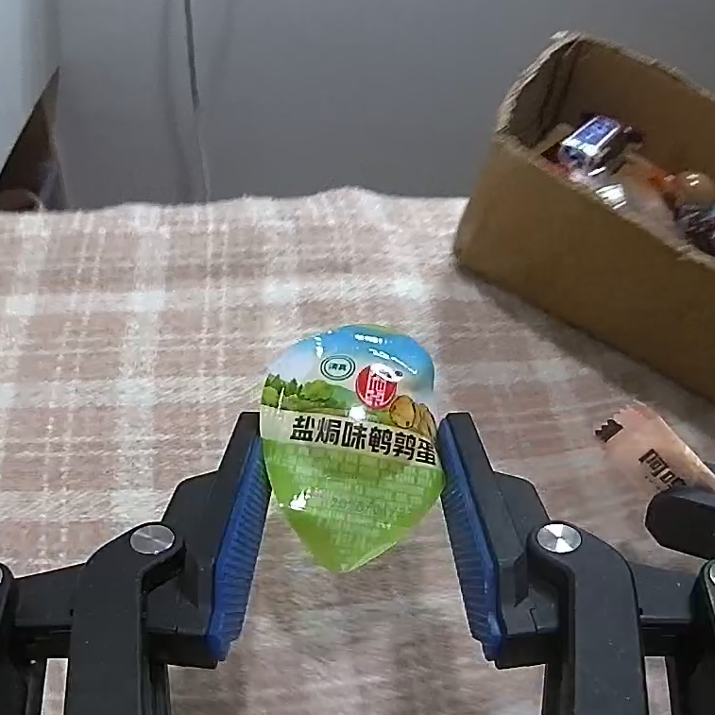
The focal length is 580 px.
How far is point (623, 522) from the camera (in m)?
0.163
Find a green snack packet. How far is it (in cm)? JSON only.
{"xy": [348, 420], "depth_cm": 10.9}
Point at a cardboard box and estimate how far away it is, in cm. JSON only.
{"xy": [536, 233], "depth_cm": 19.8}
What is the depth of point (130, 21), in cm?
53.6
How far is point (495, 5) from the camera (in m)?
0.581
